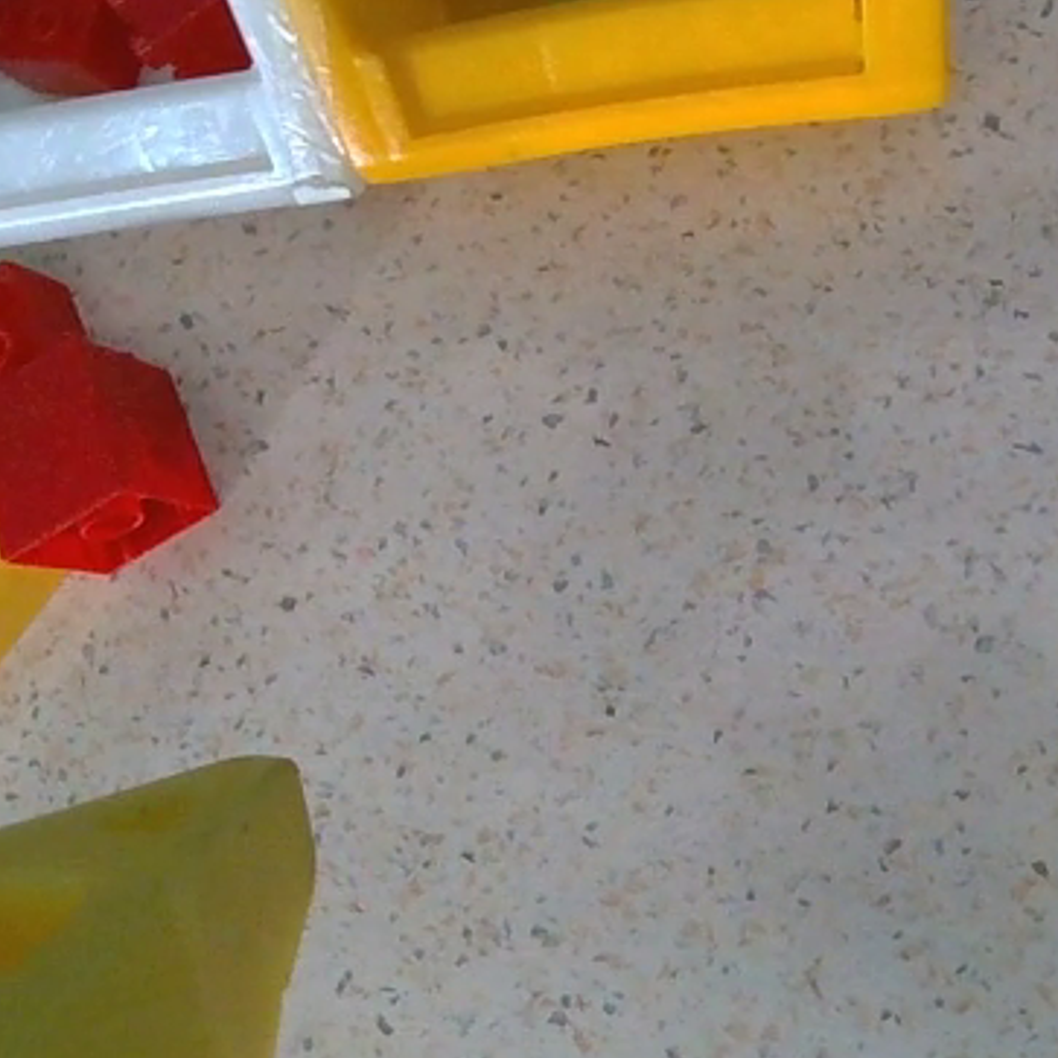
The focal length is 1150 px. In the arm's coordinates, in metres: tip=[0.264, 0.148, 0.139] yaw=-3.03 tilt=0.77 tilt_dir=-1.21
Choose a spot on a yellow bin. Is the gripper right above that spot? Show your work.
Yellow bin: at (453, 62)
Going straight down, the gripper lands at: (854, 761)
Gap right in the image: about -0.065 m
Gap up in the image: about 0.127 m
Image right, in the arm's axes = (cos(yaw), sin(yaw)) = (cos(-3.03), sin(-3.03)) = (-0.994, -0.111)
Image up, in the arm's axes = (-sin(yaw), cos(yaw)) = (0.111, -0.994)
Move = gap right * image right + gap up * image up = -0.065 * (-0.994, -0.111) + 0.127 * (0.111, -0.994) = (0.079, -0.119) m
Goal = tip + move = (0.264, 0.148) + (0.079, -0.119) = (0.343, 0.029) m
Distance to move = sqrt(0.079^2 + (-0.119)^2) = 0.143 m
Lined up (within 0.02 m)? 0.143 >= 0.02, so no
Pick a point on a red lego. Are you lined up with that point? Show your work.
Red lego: at (7, 310)
Going straight down, the gripper lands at: (854, 761)
Gap right in the image: about -0.185 m
Gap up in the image: about 0.097 m
Image right, in the arm's axes = (cos(yaw), sin(yaw)) = (cos(-3.03), sin(-3.03)) = (-0.994, -0.111)
Image up, in the arm's axes = (-sin(yaw), cos(yaw)) = (0.111, -0.994)
Move = gap right * image right + gap up * image up = -0.185 * (-0.994, -0.111) + 0.097 * (0.111, -0.994) = (0.195, -0.076) m
Goal = tip + move = (0.264, 0.148) + (0.195, -0.076) = (0.459, 0.072) m
Distance to move = sqrt(0.195^2 + (-0.076)^2) = 0.209 m
Lined up (within 0.02 m)? 0.209 >= 0.02, so no
